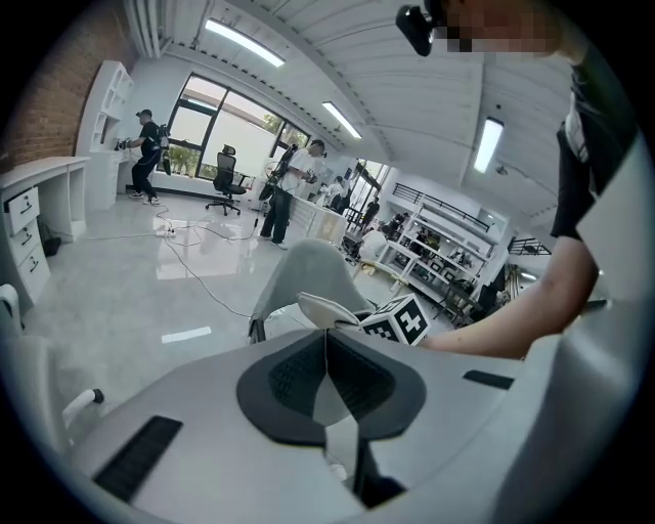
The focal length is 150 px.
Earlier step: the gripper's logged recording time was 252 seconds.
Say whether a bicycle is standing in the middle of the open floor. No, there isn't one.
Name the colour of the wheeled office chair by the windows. Black
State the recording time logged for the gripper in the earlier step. 252 seconds
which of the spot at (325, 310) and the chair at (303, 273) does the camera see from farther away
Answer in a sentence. My answer is the chair.
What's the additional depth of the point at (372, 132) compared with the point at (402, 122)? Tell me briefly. By about 0.58 m.
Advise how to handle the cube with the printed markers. Grip its sides gently, keeping the markers uncovered.
